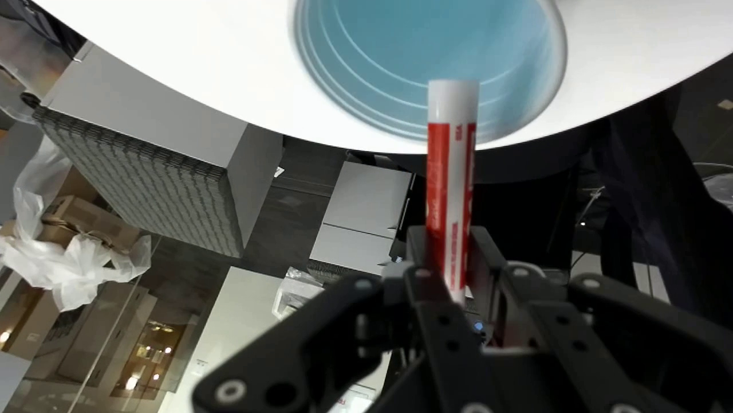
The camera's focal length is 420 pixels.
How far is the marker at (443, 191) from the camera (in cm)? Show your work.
Real size ≈ 1.6 cm
Edge pixels: (427, 191), (472, 192)
Size in pixels = √((472 - 427)² + (192 - 191)²) = 45 px
Depth = focal length × real size / size in pixels = 420 × 1.6 / 45 = 14.9 cm
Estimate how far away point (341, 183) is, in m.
1.731
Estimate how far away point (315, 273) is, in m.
1.725
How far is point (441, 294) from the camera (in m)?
0.115
